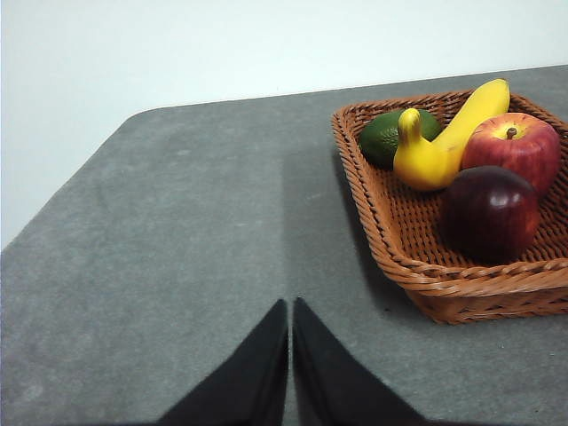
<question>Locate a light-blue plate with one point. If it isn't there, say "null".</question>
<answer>null</answer>
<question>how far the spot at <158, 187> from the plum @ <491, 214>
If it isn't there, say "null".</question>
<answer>34.3 cm</answer>
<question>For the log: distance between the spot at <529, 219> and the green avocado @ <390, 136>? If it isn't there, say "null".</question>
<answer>16.3 cm</answer>
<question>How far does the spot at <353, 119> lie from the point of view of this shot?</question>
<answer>43.6 cm</answer>
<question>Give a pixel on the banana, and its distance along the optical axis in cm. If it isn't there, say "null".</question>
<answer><449, 138>, 35.9 cm</answer>
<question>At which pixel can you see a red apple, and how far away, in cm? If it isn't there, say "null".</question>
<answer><511, 147>, 30.0 cm</answer>
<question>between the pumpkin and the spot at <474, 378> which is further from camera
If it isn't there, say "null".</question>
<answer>null</answer>
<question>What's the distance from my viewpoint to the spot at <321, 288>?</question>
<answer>29.5 cm</answer>
